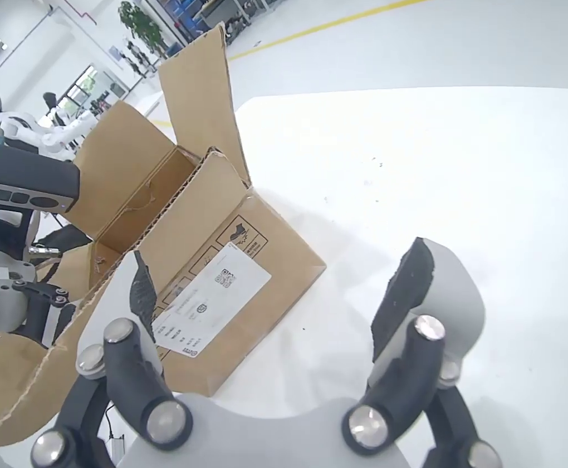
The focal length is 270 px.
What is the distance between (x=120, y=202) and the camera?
0.420 metres

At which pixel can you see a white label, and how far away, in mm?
(211, 303), 280 mm

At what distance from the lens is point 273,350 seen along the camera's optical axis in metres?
0.324

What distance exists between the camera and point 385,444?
0.174 ft

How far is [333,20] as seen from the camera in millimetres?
2527

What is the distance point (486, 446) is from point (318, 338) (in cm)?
24.5

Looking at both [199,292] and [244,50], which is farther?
[244,50]

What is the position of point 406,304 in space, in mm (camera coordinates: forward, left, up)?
(87, -40, -23)

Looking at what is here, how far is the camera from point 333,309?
31.0 cm

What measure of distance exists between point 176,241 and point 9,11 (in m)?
7.893

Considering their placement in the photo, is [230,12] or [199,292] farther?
[230,12]

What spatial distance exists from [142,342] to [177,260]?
169mm

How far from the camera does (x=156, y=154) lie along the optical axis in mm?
426

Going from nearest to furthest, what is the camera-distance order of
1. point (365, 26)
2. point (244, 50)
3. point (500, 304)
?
point (500, 304)
point (365, 26)
point (244, 50)

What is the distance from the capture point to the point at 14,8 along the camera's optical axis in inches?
174.98

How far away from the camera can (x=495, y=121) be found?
0.313m

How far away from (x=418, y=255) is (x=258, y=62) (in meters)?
3.770

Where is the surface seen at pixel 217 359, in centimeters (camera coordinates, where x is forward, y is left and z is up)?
(31.4, 8.2, -15.2)
